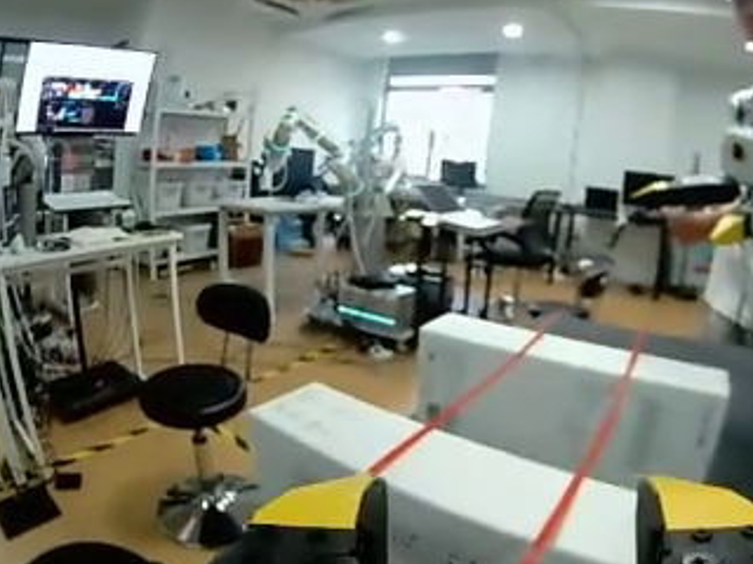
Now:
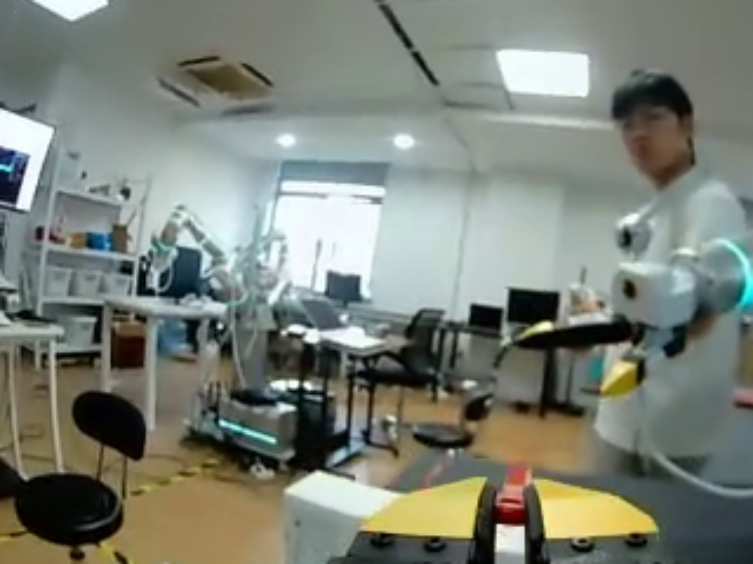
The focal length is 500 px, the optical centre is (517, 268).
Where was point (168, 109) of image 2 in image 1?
[267, 21]
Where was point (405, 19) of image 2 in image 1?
out of view
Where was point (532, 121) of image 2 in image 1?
[642, 6]
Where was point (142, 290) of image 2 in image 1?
[256, 192]
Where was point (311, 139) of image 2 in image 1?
[417, 35]
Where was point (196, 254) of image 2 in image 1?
[309, 154]
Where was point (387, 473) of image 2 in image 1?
hidden
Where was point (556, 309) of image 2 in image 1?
[671, 193]
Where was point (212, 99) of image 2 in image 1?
[312, 7]
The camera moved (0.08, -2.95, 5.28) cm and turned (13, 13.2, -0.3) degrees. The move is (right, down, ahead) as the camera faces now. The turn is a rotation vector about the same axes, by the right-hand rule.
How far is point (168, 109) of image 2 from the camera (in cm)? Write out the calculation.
Match in image 1: (267, 21)
Lens distortion: too large to triangulate
Depth: about 400.1 cm
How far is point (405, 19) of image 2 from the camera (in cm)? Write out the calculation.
Match in image 1: out of view, so can't triangulate
Depth: about 269.4 cm
